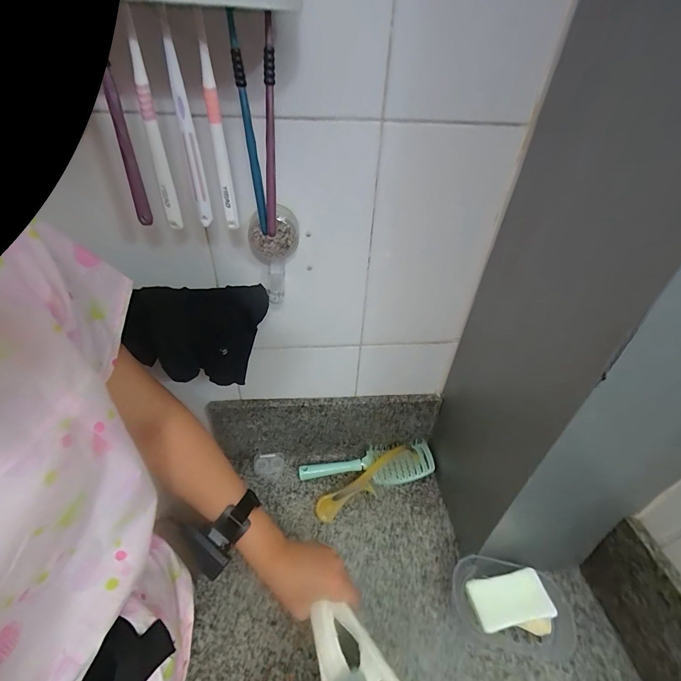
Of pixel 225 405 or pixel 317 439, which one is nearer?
pixel 225 405

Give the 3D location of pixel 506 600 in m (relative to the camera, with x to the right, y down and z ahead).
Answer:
(0.218, 0.343, 0.450)

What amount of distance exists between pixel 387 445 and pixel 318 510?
0.179 m

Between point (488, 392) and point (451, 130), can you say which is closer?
point (451, 130)

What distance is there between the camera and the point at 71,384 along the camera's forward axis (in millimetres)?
231

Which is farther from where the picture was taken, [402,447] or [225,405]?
[402,447]

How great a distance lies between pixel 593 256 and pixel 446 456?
0.407 meters

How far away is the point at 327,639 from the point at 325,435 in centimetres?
30.0

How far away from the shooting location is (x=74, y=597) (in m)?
0.252

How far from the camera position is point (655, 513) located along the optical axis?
439 mm

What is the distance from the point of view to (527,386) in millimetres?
524

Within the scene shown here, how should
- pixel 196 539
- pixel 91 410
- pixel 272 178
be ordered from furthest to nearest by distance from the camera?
pixel 196 539
pixel 272 178
pixel 91 410

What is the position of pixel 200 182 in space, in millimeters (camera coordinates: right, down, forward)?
(-131, -147, 319)

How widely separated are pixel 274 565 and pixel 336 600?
0.273 feet

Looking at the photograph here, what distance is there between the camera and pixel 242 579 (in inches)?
19.89

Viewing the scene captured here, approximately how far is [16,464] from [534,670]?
0.619m

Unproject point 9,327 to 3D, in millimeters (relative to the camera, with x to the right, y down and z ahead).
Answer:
(-204, -8, 209)

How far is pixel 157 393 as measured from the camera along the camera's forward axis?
37.8cm

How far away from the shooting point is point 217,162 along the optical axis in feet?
1.020

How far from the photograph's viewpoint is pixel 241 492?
1.380ft

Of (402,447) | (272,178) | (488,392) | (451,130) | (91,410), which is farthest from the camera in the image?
(402,447)

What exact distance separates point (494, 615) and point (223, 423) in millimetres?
475

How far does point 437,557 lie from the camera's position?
21.40 inches
